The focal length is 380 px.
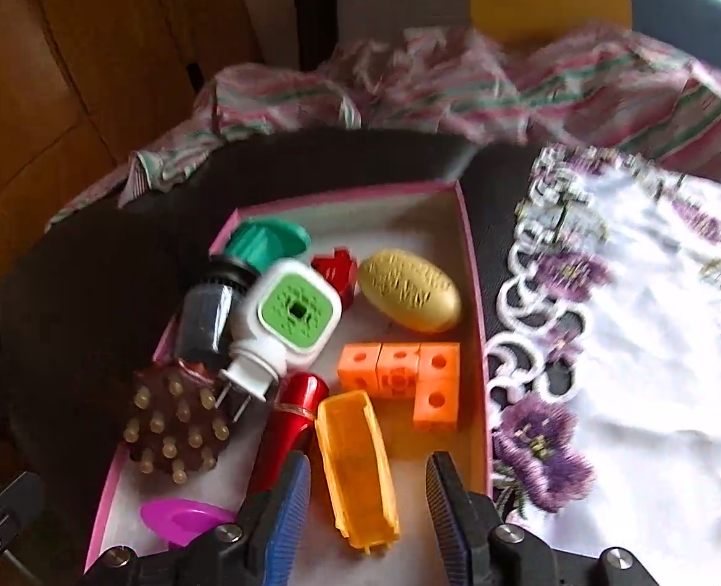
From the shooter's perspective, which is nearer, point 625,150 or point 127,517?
point 127,517

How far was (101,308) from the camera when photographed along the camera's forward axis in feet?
1.125

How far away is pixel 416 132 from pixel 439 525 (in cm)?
45.7

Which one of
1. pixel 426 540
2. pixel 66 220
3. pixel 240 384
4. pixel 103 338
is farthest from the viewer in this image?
pixel 66 220

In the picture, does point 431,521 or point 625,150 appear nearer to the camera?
point 431,521

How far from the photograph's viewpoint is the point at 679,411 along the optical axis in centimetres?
15.1

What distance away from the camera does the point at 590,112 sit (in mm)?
479

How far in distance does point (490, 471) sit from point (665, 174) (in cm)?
40.5

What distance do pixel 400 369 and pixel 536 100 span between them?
1.862 ft

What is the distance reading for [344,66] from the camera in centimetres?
81.8

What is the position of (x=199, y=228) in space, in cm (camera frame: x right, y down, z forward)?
(-17.8, -7.7, 39.4)

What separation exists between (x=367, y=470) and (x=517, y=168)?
12.66 inches

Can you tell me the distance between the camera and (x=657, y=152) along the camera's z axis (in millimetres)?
408

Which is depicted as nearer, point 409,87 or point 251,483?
point 251,483

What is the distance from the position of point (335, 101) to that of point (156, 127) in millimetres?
756

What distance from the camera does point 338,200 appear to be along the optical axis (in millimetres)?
298

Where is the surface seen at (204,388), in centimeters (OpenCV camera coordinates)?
(-7.7, 4.5, 17.0)

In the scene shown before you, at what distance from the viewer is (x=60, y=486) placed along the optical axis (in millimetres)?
197

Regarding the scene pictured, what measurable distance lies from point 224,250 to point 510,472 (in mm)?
237

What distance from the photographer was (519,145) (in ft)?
1.255

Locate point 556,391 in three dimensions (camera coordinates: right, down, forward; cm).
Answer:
(10.4, 4.8, 17.6)

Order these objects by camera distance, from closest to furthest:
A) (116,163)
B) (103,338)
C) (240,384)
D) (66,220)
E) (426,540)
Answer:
1. (426,540)
2. (240,384)
3. (103,338)
4. (66,220)
5. (116,163)

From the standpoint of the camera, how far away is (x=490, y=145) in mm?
394
